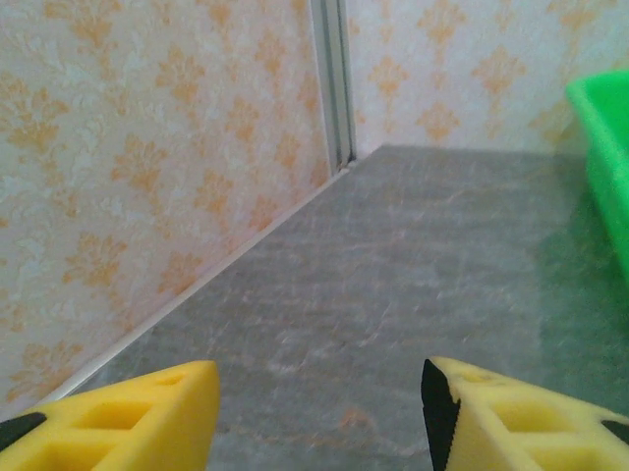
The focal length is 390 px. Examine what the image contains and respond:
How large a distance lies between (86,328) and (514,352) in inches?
12.98

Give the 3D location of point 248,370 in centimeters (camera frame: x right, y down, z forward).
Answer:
(-3.9, 8.5, 24.4)

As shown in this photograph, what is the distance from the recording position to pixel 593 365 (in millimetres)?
212

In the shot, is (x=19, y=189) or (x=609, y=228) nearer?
(x=19, y=189)

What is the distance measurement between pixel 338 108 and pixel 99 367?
459 millimetres

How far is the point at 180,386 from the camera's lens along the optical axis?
0.08m

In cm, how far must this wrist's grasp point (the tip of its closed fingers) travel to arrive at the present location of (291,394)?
14.2

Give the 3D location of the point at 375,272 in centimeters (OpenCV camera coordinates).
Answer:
(5.3, 2.9, 31.3)

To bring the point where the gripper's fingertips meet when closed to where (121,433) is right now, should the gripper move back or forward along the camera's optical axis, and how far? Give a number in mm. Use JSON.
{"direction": "back", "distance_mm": 32}

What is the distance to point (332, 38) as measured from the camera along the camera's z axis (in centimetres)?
52.7

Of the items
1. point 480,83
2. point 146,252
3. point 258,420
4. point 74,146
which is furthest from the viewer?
point 480,83

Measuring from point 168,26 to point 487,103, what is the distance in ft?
1.25

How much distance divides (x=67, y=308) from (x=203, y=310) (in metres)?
0.12

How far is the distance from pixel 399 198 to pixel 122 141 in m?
0.28

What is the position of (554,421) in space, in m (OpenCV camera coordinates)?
(0.041, 0.031, 0.065)

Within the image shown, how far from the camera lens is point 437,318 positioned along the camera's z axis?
259 millimetres

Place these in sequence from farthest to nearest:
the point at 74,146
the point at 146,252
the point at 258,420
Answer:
the point at 146,252 > the point at 74,146 > the point at 258,420

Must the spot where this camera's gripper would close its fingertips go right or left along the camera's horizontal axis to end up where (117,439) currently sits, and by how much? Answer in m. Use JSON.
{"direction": "left", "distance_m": 0.031}

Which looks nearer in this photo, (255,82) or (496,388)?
(496,388)

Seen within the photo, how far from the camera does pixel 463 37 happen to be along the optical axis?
0.47 metres

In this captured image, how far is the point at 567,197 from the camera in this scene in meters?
0.37

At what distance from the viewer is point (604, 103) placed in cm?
38.2

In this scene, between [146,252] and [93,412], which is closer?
[93,412]

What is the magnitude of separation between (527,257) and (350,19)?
1.333 feet

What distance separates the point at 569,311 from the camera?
24.8cm

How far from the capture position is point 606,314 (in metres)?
0.24

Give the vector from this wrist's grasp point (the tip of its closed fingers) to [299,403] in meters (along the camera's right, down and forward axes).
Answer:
(-0.007, 0.060, 0.124)
